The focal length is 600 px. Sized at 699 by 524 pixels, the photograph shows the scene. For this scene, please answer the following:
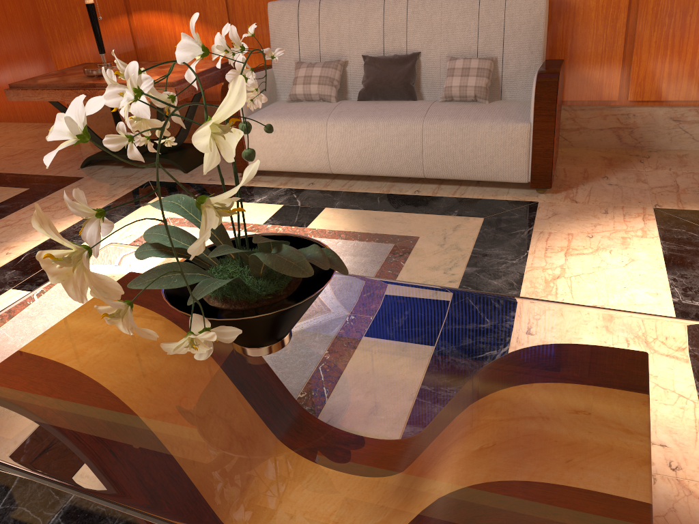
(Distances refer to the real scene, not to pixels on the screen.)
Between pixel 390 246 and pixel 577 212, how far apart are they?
897 mm

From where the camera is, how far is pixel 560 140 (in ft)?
11.9

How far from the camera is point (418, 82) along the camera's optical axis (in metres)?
3.37

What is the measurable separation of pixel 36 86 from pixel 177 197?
302 centimetres

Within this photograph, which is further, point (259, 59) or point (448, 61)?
point (259, 59)

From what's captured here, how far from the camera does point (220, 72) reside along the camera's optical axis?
368cm

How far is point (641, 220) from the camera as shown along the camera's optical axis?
8.75ft

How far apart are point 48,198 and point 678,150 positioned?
3657 millimetres

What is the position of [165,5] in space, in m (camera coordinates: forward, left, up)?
(4.07, 1.24, 1.57)

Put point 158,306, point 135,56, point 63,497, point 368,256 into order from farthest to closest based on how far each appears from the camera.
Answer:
point 135,56 > point 368,256 > point 63,497 > point 158,306

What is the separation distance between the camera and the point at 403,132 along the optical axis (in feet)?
10.2

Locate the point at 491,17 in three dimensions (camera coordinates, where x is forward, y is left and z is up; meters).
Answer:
(3.14, -0.74, 1.14)

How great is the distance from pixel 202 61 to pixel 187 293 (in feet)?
10.0

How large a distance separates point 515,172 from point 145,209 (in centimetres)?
196

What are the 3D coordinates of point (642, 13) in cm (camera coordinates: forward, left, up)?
(316, -153, 117)

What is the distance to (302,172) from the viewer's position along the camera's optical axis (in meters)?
3.61

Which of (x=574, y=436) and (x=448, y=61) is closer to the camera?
(x=574, y=436)

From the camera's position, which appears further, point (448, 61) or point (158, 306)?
point (448, 61)

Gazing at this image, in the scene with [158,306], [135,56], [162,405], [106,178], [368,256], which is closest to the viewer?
[162,405]

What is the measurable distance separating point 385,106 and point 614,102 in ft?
4.30

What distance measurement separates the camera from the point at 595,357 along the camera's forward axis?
1.09 meters

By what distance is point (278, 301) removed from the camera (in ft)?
3.64

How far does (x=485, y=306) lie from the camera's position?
127 centimetres
